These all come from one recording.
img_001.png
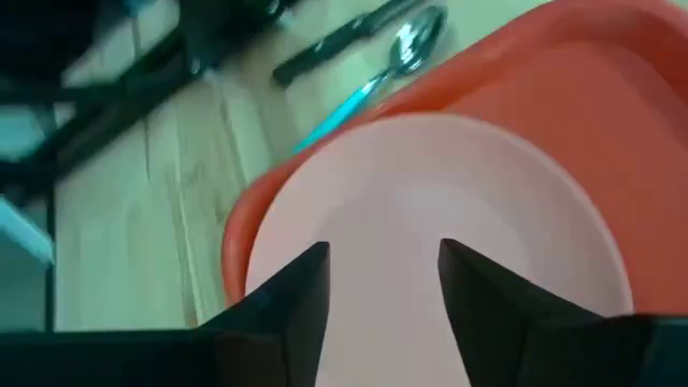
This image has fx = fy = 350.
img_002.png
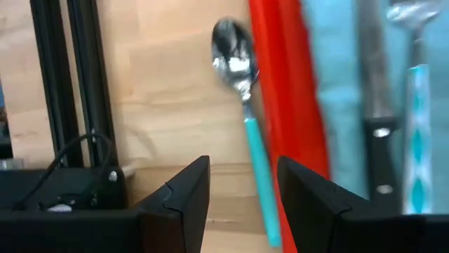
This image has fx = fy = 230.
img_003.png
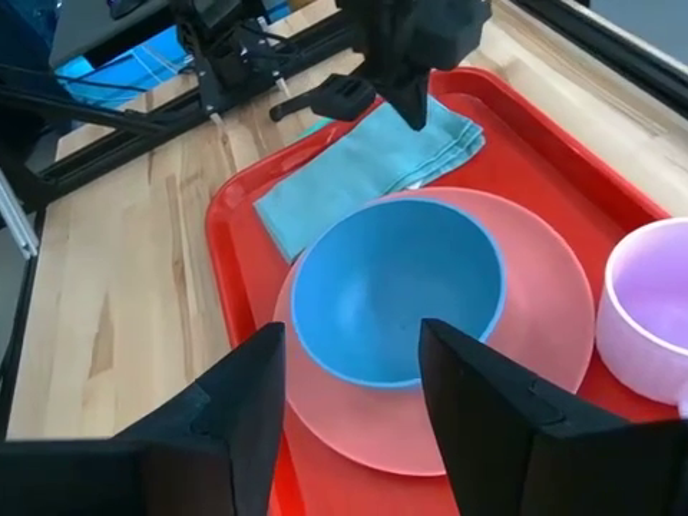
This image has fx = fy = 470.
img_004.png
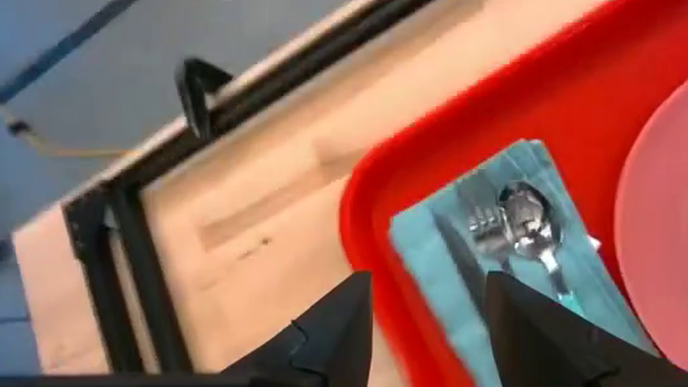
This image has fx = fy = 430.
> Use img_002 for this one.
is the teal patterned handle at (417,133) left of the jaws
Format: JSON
{"estimate": false}
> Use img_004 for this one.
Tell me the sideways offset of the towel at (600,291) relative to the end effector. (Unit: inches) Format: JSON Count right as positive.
{"right_in": 5.0}
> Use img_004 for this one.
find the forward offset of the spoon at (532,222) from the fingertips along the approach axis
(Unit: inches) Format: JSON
{"estimate_in": 7.4}
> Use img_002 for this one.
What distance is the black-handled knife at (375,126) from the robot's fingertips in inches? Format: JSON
{"estimate_in": 4.5}
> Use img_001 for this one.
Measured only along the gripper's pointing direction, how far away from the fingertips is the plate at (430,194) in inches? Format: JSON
{"estimate_in": 5.4}
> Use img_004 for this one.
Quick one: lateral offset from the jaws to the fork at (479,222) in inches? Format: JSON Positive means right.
{"right_in": 2.0}
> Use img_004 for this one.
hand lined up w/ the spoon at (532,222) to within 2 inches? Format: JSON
{"estimate": false}
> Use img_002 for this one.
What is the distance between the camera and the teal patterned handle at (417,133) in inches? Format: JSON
{"estimate_in": 6.2}
